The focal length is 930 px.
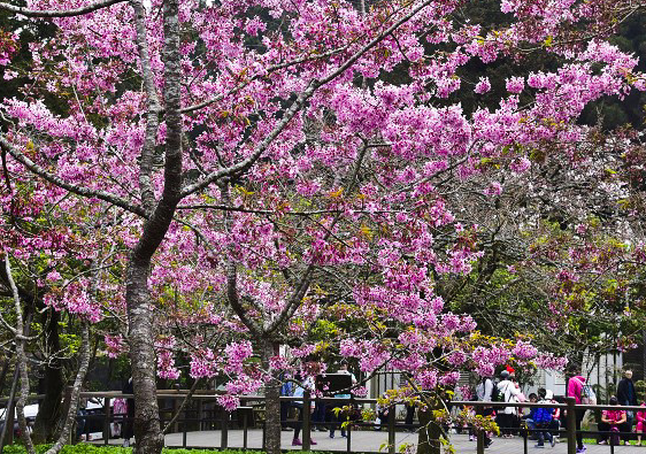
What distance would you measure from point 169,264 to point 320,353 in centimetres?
253

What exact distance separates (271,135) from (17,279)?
988 centimetres

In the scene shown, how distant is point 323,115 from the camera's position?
9928 mm

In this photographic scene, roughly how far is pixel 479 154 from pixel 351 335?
257cm

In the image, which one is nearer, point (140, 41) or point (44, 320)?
point (140, 41)

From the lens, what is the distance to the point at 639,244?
16.0 meters

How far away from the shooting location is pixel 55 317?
52.5 ft

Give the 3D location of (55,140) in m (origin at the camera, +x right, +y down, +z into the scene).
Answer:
(-2.51, -0.81, 8.69)

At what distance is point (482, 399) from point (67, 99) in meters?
13.0

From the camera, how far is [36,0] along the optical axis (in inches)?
292

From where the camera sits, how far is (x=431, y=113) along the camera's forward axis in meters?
8.31

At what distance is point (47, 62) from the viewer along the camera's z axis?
364 inches

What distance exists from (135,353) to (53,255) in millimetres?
4516

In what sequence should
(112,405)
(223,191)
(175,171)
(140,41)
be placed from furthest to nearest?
1. (112,405)
2. (223,191)
3. (140,41)
4. (175,171)

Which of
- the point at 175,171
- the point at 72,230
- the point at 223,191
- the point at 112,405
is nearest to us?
the point at 175,171

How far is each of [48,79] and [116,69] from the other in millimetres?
817

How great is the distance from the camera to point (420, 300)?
29.0 feet

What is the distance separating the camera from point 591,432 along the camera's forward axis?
46.0 feet

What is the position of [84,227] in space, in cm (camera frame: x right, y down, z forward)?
(-240, 0, 938)

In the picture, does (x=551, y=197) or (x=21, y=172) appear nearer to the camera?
(x=21, y=172)

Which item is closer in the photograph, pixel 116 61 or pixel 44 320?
pixel 116 61

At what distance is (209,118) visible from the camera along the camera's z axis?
7753 mm

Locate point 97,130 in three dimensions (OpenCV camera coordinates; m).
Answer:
(-2.02, -0.87, 8.29)
